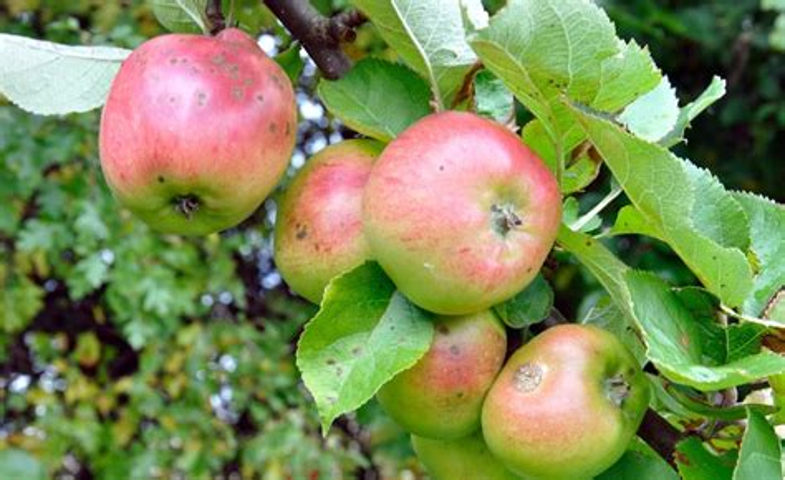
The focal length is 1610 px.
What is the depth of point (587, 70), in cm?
56.1
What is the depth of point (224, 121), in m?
0.59
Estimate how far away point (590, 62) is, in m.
0.56
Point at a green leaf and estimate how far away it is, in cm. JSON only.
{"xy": [679, 207], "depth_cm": 56.1}
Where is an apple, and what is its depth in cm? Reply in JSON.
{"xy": [197, 131], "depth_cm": 58.9}
